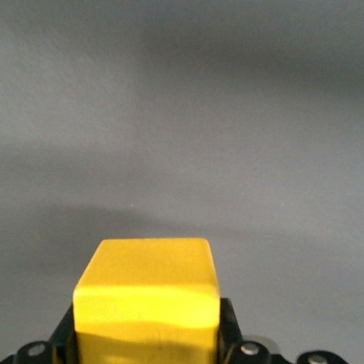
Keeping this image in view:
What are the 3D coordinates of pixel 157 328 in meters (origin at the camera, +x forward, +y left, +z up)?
(0.120, 0.008, -0.048)

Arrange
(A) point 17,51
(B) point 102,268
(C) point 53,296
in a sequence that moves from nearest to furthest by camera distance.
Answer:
(B) point 102,268 < (A) point 17,51 < (C) point 53,296

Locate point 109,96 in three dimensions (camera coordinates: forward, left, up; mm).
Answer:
(279, 55, 64)

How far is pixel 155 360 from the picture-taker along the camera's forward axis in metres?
0.122

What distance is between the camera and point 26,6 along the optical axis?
0.265 metres

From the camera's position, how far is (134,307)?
12.0 centimetres

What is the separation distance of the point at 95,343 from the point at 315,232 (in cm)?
23.1

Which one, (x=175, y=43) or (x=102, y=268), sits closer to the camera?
(x=102, y=268)

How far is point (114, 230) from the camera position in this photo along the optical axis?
29.8 centimetres

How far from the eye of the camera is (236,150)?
290mm

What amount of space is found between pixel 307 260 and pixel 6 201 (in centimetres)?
25.2

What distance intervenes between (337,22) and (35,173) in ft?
0.833

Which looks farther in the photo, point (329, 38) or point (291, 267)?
point (291, 267)

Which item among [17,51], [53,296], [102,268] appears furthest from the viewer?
[53,296]

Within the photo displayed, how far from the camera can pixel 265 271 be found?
0.310m

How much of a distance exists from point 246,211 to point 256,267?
1.93 inches

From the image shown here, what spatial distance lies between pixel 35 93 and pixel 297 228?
0.761 ft

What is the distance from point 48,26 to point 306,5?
7.39 inches

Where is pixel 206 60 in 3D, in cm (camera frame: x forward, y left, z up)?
(27.7, -1.8, 9.0)

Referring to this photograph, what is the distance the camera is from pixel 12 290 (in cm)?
30.4

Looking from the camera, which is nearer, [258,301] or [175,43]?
[175,43]

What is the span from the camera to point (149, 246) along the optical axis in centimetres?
15.6

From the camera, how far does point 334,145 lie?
0.293 meters
